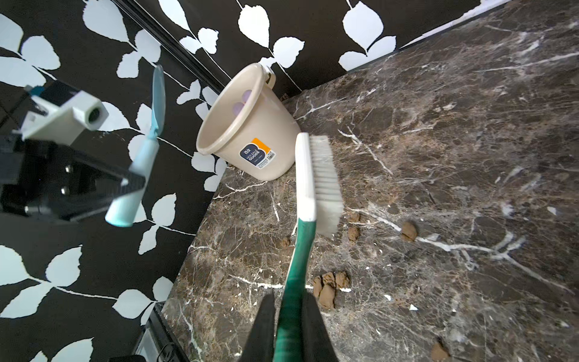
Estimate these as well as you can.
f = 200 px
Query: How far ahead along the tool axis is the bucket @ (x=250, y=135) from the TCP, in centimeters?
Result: Approx. 32.8 centimeters
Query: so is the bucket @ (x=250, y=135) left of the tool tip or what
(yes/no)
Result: Yes
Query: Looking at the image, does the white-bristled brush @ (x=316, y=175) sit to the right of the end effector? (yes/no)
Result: Yes
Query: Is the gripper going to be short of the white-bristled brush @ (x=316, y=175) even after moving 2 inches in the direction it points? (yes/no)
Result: Yes
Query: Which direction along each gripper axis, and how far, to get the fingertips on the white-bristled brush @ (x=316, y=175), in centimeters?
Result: 1.9 centimeters to the right, 3.2 centimeters up, 6.4 centimeters forward
